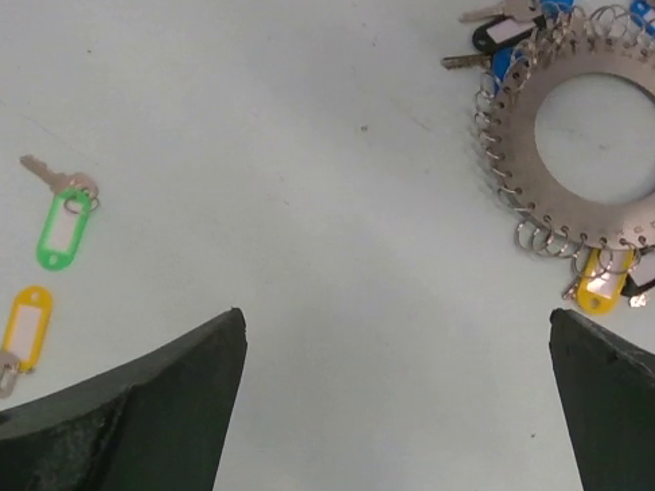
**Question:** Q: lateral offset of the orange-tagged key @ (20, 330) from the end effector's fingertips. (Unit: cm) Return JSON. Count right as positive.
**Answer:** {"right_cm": -21.3}

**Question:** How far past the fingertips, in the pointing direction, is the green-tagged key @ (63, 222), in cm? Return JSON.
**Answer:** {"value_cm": 13.2}

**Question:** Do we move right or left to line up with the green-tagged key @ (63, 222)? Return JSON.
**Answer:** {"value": "left"}

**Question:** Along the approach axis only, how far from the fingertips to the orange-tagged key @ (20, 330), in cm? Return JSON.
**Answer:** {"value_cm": 7.6}

